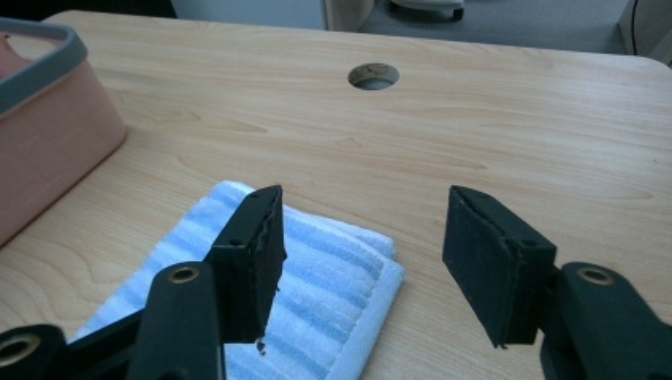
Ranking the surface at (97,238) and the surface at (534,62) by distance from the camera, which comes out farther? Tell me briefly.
the surface at (534,62)

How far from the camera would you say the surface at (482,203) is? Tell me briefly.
That's 8.8cm.

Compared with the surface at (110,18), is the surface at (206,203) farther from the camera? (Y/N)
N

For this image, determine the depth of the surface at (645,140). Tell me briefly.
Roughly 24.4cm.

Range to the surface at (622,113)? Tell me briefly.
It's about 26.5cm away.

